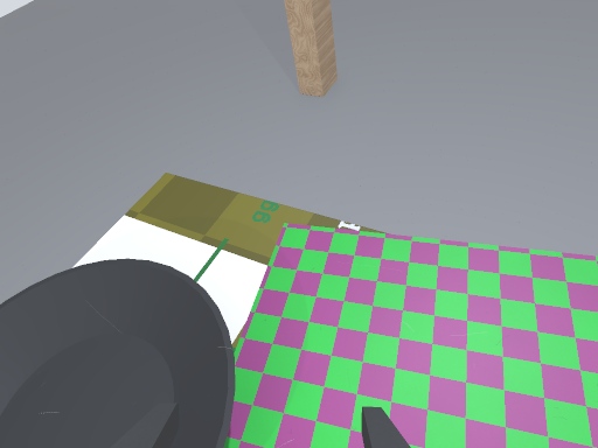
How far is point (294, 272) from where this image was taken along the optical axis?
22.2cm

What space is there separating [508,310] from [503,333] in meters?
0.012

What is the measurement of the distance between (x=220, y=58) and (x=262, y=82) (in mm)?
454

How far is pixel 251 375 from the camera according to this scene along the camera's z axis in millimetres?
188

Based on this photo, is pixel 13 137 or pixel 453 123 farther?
pixel 13 137

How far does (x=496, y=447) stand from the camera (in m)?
0.154

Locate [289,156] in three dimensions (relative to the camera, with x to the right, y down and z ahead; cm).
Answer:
(-4.3, -28.9, 175.8)

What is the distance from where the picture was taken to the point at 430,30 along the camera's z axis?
7.553 feet

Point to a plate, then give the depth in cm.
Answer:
(113, 357), 20.0 cm

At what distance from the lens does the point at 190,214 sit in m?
0.266

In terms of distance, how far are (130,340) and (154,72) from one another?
2.623 m

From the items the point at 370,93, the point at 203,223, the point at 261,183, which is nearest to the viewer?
the point at 203,223

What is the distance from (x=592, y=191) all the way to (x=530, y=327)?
59.01 inches

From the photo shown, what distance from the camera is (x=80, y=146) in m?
2.080

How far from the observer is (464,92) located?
1.865 metres

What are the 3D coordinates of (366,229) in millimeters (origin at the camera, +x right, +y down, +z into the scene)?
(39, 3, 235)

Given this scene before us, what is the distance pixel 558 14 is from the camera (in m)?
2.197

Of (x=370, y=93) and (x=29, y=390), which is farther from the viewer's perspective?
(x=370, y=93)
